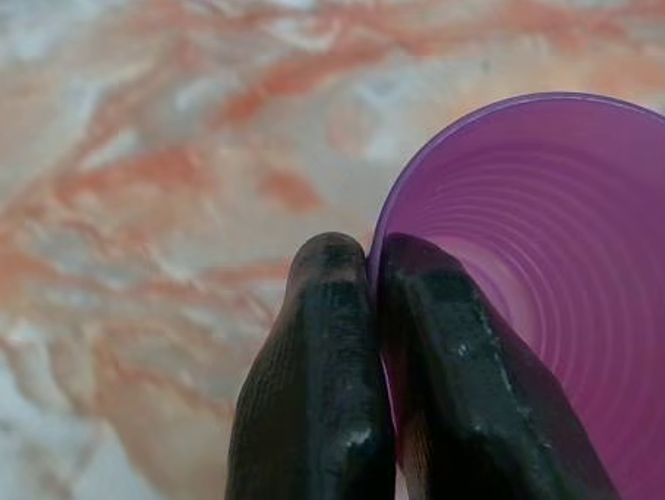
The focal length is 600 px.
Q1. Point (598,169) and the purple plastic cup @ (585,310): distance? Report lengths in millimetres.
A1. ~36 millimetres

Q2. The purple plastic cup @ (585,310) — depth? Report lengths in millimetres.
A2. It's 149 millimetres away.

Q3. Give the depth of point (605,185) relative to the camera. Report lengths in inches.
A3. I'd say 5.3 inches.

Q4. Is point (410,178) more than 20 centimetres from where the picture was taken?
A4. No

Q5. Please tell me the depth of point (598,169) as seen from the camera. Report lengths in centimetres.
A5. 13.2 centimetres or so.

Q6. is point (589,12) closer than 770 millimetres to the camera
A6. Yes

